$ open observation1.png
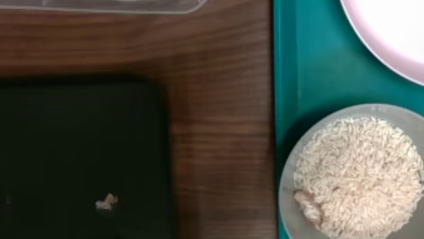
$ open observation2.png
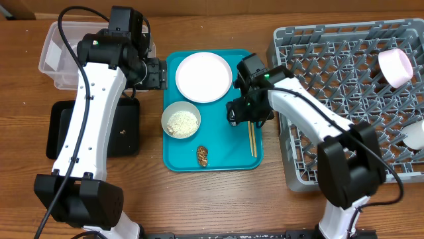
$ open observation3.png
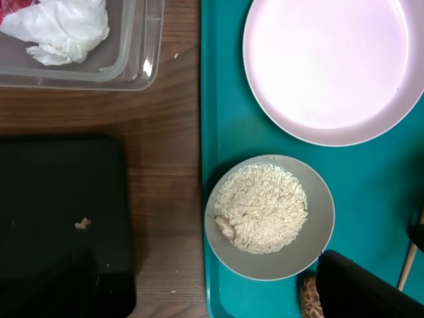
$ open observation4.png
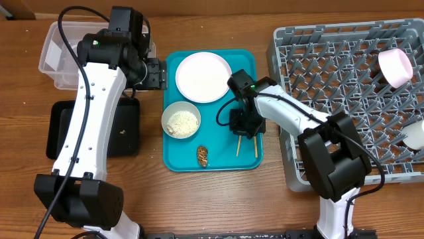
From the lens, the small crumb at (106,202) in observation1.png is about 13 in away.
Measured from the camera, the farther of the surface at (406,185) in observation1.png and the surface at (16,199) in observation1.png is the surface at (16,199) in observation1.png.
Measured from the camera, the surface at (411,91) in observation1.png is 11 in away.
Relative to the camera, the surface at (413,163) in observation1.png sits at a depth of 11 in.
